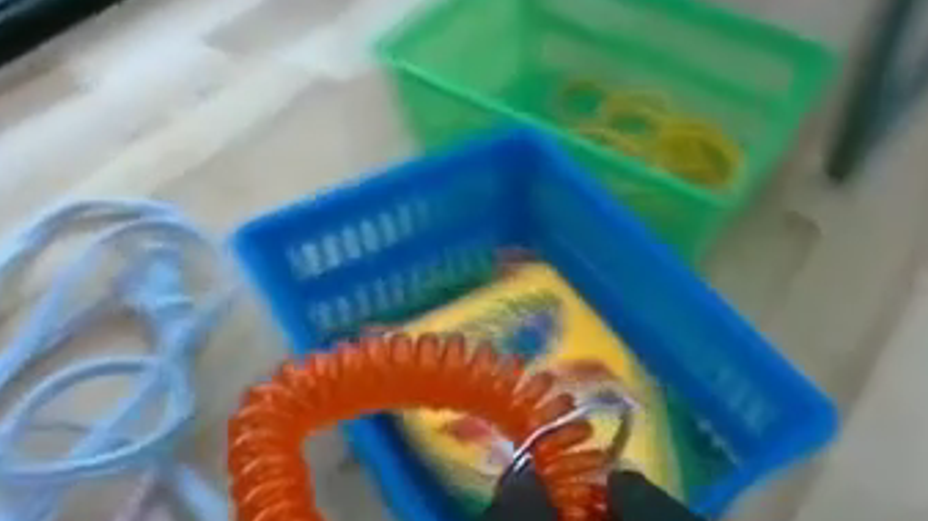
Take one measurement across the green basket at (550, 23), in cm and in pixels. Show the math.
Real size: about 15.5 cm
Edge pixels: (419, 11), (779, 161)
Size in the image = sqrt((779 - 419)^2 + (161 - 11)^2) = 390 px
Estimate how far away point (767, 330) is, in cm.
34.2
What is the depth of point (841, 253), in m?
0.372
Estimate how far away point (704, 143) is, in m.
0.397
